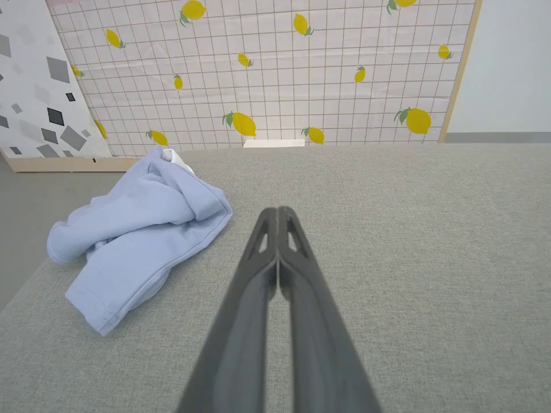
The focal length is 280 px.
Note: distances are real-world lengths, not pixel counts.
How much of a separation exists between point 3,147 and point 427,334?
165.1 centimetres

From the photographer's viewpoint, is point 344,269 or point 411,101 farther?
point 411,101

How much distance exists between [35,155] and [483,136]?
1887mm

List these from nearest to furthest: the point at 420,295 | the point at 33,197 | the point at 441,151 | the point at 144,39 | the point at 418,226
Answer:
1. the point at 420,295
2. the point at 418,226
3. the point at 441,151
4. the point at 144,39
5. the point at 33,197

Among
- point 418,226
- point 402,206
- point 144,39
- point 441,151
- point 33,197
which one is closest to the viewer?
point 418,226

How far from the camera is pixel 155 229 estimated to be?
0.901 ft

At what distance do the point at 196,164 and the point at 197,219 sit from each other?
190mm

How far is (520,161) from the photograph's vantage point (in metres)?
0.402

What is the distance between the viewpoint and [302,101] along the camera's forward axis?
915 mm

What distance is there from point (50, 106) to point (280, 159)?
107.0 centimetres

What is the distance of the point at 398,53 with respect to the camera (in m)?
0.801

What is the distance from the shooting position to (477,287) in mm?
245

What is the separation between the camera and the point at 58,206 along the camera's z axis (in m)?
1.030

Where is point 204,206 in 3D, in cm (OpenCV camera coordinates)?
(-7.5, -0.1, 29.2)

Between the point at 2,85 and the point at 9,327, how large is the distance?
1187mm

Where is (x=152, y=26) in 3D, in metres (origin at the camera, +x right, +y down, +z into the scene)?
(-0.370, -0.547, 0.799)

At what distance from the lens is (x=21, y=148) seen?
3.752 feet

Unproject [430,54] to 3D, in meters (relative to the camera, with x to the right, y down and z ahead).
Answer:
(0.448, -0.442, 0.795)

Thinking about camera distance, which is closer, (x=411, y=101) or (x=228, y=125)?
(x=411, y=101)

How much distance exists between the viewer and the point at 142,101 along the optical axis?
0.959 metres

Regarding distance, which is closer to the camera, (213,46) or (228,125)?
(213,46)

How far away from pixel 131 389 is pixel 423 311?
0.777 ft

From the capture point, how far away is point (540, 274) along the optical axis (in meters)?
0.249
